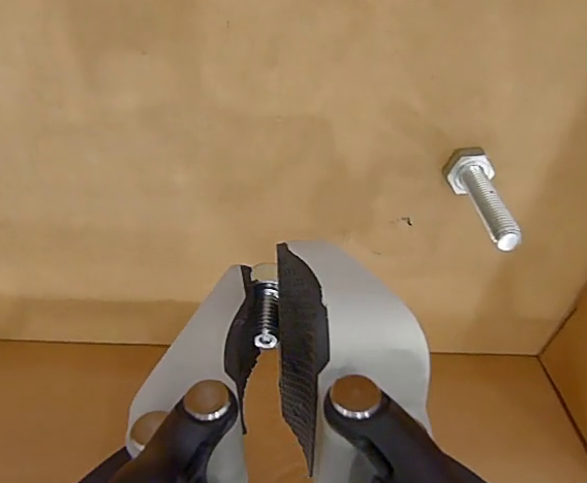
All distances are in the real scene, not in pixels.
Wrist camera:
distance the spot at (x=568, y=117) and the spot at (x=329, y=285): Roughly 10.0 centimeters
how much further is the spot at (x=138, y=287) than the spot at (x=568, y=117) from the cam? Roughly 3.1 centimeters
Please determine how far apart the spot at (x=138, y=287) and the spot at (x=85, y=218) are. Roughly 3.3 centimeters
